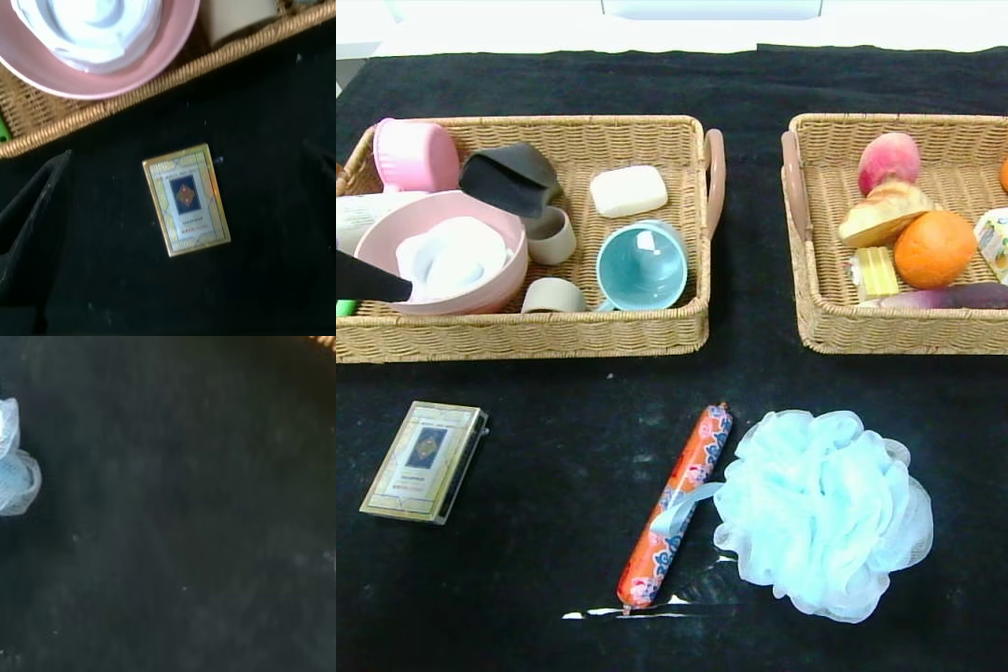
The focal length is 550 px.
| the point at (241,618) depth value (inches) | 10.2 |
| the point at (274,564) depth value (inches) | 10.3 |
| the point at (199,630) depth value (inches) | 10.3 |
| the point at (287,532) depth value (inches) | 10.3 |
| the point at (12,443) depth value (inches) | 9.4 |
| the point at (331,499) depth value (inches) | 10.3 |
